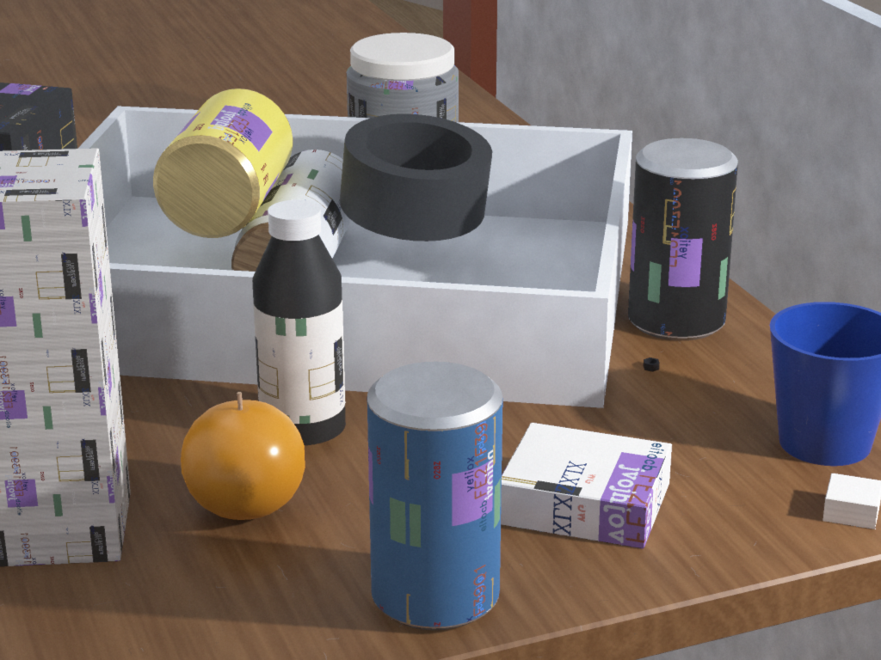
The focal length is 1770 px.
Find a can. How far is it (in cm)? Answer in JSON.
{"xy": [434, 494], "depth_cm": 84.9}
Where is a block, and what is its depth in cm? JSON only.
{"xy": [853, 501], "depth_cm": 96.9}
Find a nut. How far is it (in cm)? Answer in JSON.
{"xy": [651, 364], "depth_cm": 113.9}
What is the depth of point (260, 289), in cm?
102.1
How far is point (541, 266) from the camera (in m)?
1.28
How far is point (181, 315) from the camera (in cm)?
111.2
